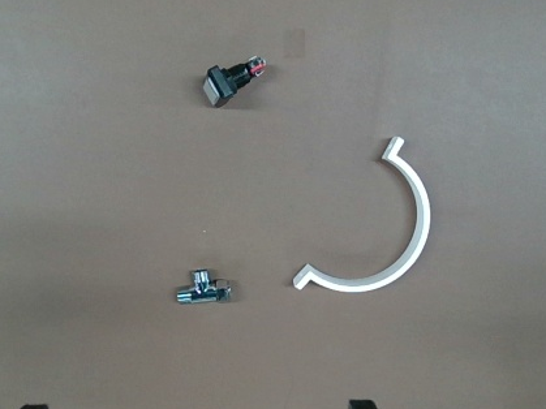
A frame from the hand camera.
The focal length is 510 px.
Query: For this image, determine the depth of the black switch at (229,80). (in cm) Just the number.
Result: 50.3
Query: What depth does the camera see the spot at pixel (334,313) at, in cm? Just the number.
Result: 57.7
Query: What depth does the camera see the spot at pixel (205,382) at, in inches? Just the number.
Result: 22.8
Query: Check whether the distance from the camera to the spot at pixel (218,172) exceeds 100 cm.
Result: Nope.
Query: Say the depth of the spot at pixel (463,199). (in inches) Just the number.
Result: 22.4
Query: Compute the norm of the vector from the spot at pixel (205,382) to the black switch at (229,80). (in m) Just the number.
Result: 0.341
